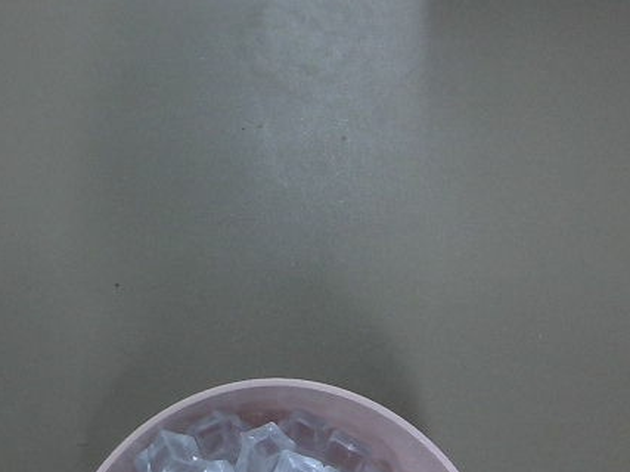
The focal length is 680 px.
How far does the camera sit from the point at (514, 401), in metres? About 0.413 metres.
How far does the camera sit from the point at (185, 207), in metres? About 0.429 metres.
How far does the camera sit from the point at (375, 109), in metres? About 0.457 metres.
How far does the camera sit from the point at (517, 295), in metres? About 0.431 metres.
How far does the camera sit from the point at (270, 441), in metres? About 0.335 metres.
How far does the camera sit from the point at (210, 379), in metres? About 0.402 metres.
